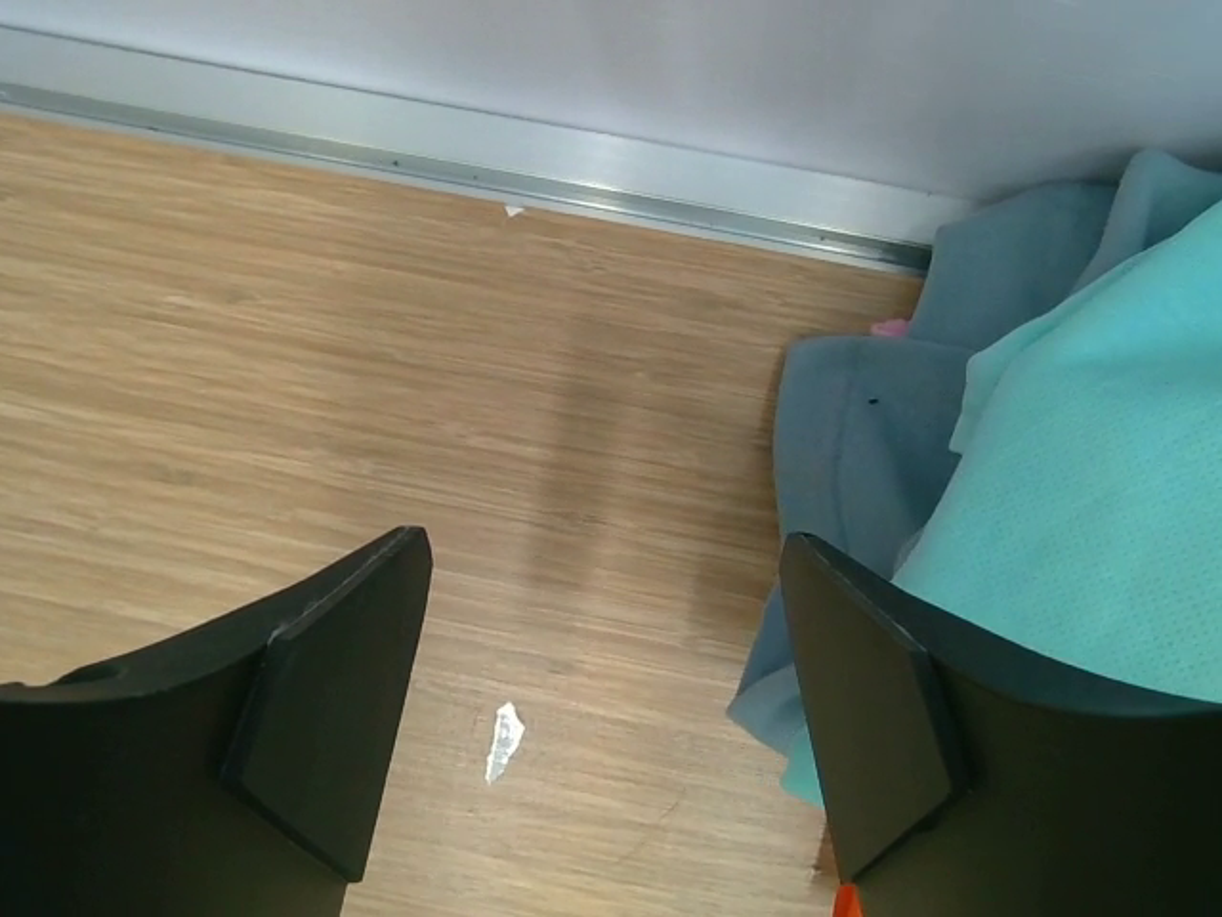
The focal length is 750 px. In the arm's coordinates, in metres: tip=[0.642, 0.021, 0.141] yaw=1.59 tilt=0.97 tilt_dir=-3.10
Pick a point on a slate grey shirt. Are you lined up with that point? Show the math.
Slate grey shirt: at (850, 421)
Where the gripper would land if it went straight down: (616, 539)
Offset right in the picture ≈ 0.075 m
Offset up in the picture ≈ 0.039 m
Picture right, in the arm's axes = (cos(yaw), sin(yaw)) = (cos(1.59), sin(1.59)) = (-0.019, 1.000)
Picture up, in the arm's axes = (-sin(yaw), cos(yaw)) = (-1.000, -0.019)
Move = offset right · picture right + offset up · picture up = 0.075 · (-0.019, 1.000) + 0.039 · (-1.000, -0.019) = (-0.040, 0.074) m
Goal = tip + move = (0.642, 0.021) + (-0.040, 0.074) = (0.602, 0.095) m
Distance to move = √((-0.040)² + 0.074²) = 0.084 m
Lined up (within 0.02 m)? 0.084 ≥ 0.02, so no
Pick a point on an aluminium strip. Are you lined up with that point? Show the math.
Aluminium strip: at (573, 188)
Where the gripper would land if it went straight down: (616, 539)
Offset right in the picture ≈ -0.017 m
Offset up in the picture ≈ 0.127 m
Picture right, in the arm's axes = (cos(yaw), sin(yaw)) = (cos(1.59), sin(1.59)) = (-0.019, 1.000)
Picture up, in the arm's axes = (-sin(yaw), cos(yaw)) = (-1.000, -0.019)
Move = offset right · picture right + offset up · picture up = -0.017 · (-0.019, 1.000) + 0.127 · (-1.000, -0.019) = (-0.127, -0.019) m
Goal = tip + move = (0.642, 0.021) + (-0.127, -0.019) = (0.515, 0.002) m
Distance to move = √((-0.127)² + (-0.019)²) = 0.128 m
Lined up (within 0.02 m)? 0.128 ≥ 0.02, so no
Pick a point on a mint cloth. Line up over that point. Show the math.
Mint cloth: at (1108, 497)
Where the gripper would land if it went straight down: (616, 539)
Offset right in the picture ≈ 0.104 m
Offset up in the picture ≈ 0.011 m
Picture right, in the arm's axes = (cos(yaw), sin(yaw)) = (cos(1.59), sin(1.59)) = (-0.019, 1.000)
Picture up, in the arm's axes = (-sin(yaw), cos(yaw)) = (-1.000, -0.019)
Move = offset right · picture right + offset up · picture up = 0.104 · (-0.019, 1.000) + 0.011 · (-1.000, -0.019) = (-0.013, 0.104) m
Goal = tip + move = (0.642, 0.021) + (-0.013, 0.104) = (0.629, 0.125) m
Distance to move = √((-0.013)² + 0.104²) = 0.105 m
Lined up before the move (within 0.02 m)? 0.105 ≥ 0.02, so no
